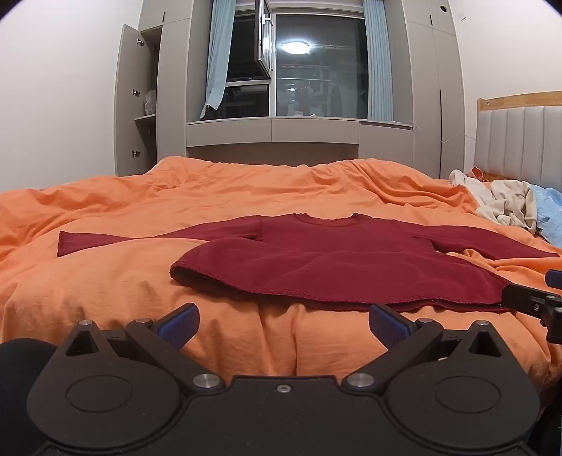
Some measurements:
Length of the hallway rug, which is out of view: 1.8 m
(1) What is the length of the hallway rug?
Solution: The hallway rug is 1.8 m long.
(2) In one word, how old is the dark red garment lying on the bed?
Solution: Unknown
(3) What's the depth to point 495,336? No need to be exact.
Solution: 0.07 m.
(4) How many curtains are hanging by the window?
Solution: Two curtains
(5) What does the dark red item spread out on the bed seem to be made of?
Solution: It seems to be made of soft fabric.
